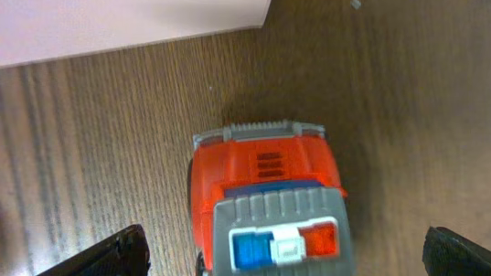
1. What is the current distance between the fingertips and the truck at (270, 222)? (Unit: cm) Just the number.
1.6
